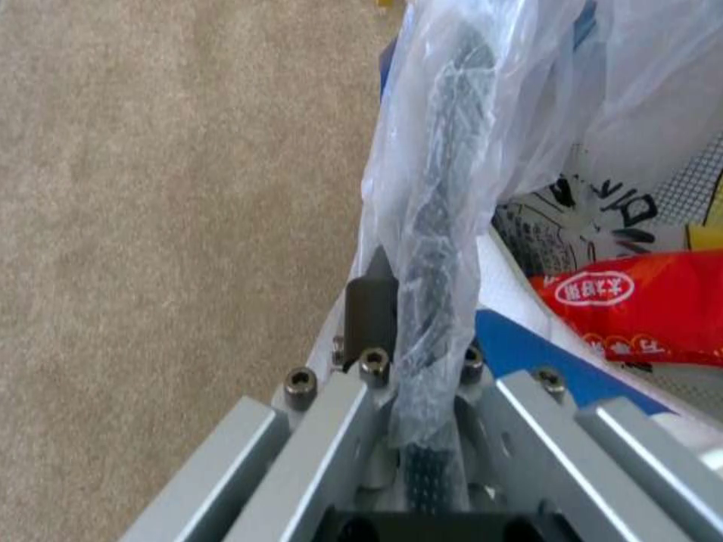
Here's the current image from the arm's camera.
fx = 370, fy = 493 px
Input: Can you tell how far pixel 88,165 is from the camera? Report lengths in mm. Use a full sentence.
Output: The depth of pixel 88,165 is 477 millimeters.
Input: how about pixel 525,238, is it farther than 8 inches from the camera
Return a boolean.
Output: True
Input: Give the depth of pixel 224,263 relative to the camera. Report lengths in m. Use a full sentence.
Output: Measured from the camera, pixel 224,263 is 0.460 meters away.
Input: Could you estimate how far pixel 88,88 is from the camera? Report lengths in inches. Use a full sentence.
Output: The distance from the camera to pixel 88,88 is 20.0 inches.
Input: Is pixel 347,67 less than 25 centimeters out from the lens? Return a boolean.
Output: False
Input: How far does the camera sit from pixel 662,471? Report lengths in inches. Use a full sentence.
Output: In camera coordinates, pixel 662,471 has a depth of 2.6 inches.
